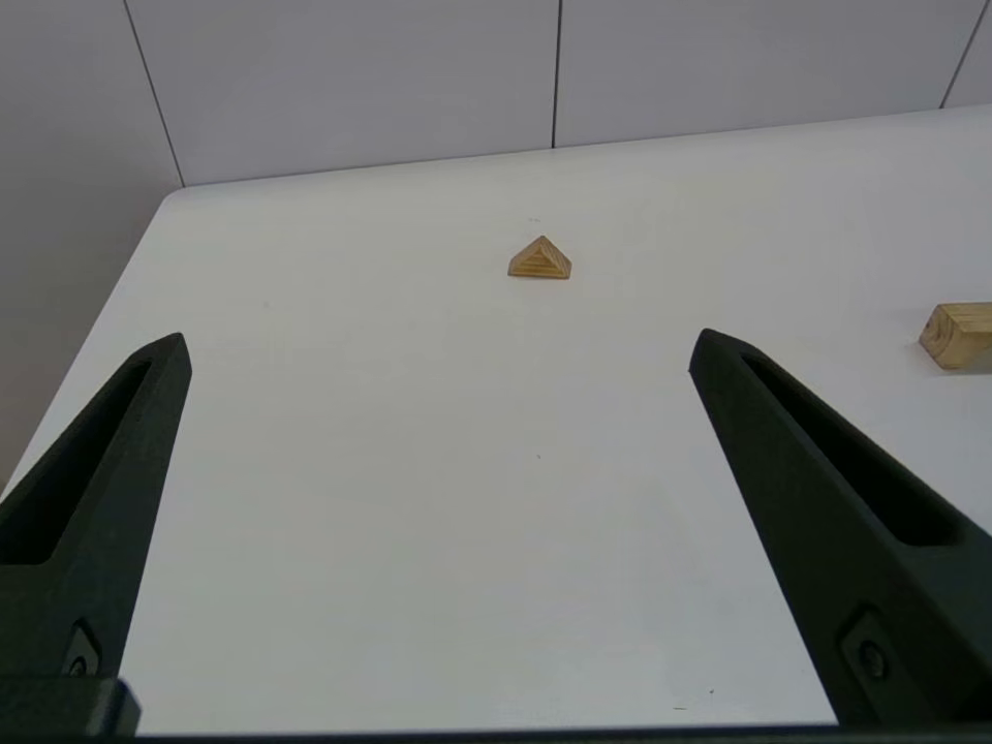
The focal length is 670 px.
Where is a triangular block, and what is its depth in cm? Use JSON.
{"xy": [540, 261], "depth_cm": 51.8}
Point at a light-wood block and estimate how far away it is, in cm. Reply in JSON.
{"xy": [967, 327], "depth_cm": 38.7}
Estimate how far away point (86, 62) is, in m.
0.638
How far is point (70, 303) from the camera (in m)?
0.826
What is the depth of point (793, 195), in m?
0.587
